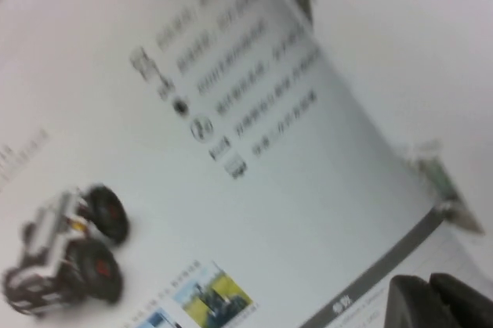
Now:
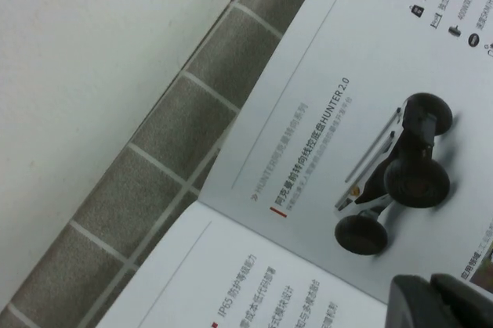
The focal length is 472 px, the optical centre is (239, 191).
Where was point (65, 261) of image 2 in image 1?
out of view
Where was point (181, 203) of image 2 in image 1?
out of view
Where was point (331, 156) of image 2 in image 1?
out of view
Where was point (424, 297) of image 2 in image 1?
on the gripper
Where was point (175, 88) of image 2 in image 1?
out of view
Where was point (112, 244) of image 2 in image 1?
out of view
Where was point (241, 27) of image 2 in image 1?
out of view
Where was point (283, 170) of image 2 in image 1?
out of view
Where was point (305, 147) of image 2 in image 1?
out of view
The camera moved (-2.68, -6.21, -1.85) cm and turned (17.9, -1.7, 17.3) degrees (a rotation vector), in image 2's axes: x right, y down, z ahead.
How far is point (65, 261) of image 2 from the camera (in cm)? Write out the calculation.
Same point in image 1: out of view, so can't triangulate
Depth by eye ≈ 25.5 cm
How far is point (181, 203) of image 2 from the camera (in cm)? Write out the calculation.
Same point in image 1: out of view, so can't triangulate
Depth by eye ≈ 26.3 cm
